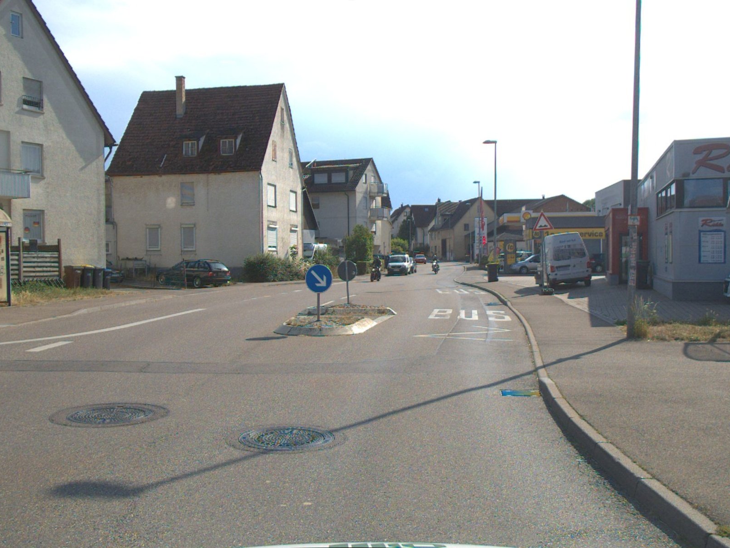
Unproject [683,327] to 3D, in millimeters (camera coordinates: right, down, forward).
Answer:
(6664, 1066, 15575)

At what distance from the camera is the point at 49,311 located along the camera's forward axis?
19.7 m

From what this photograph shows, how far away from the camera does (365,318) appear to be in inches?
695

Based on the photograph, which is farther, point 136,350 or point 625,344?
point 625,344

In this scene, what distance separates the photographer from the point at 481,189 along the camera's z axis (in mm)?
77285

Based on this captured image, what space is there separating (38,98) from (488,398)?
28.7 meters

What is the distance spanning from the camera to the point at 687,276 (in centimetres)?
2297

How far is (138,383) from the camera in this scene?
9324 mm

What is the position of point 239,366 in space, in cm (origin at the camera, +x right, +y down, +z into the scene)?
(-189, 132, 1109)

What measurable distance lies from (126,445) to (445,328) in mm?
11487

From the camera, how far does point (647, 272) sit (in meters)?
29.2

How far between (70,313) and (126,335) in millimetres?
5640

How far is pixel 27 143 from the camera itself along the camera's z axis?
100ft

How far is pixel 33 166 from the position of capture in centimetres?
3106

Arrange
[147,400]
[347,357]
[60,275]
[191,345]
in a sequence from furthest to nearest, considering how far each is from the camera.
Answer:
[60,275], [191,345], [347,357], [147,400]

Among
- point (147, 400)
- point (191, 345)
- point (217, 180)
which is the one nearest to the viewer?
point (147, 400)

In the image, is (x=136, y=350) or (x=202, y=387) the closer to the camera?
(x=202, y=387)

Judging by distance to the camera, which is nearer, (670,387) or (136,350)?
(670,387)

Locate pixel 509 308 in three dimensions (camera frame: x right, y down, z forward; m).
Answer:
(4.78, 1.10, 24.44)

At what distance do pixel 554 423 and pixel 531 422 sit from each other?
221 millimetres

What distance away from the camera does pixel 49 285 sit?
26.5 meters

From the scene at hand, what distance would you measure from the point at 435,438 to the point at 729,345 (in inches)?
341

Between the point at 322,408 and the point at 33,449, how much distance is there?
9.55 feet
